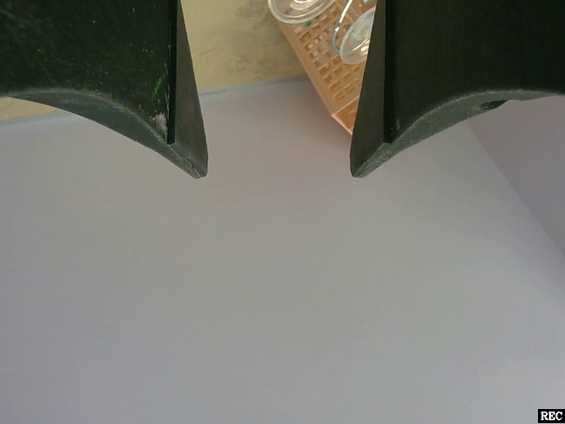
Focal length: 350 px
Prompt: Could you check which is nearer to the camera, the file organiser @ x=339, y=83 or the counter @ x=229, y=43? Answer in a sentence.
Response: I'd say the file organiser.

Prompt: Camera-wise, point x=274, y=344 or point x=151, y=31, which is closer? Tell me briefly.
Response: Should be point x=151, y=31.

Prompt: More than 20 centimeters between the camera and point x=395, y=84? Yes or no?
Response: no

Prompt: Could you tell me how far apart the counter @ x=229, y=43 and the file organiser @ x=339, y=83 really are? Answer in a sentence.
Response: They're about 27.4 centimeters apart.

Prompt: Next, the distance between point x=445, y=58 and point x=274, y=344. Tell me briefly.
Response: Roughly 60.3 centimeters.

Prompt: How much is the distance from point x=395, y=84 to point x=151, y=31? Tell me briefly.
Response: Straight line: 6.5 centimeters.

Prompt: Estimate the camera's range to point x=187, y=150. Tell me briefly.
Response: Maybe 11.7 centimeters.

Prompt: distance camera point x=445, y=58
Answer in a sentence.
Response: It's 6.7 centimeters away.

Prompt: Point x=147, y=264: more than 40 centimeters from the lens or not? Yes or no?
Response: yes

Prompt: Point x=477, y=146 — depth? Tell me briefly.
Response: About 95.5 centimeters.

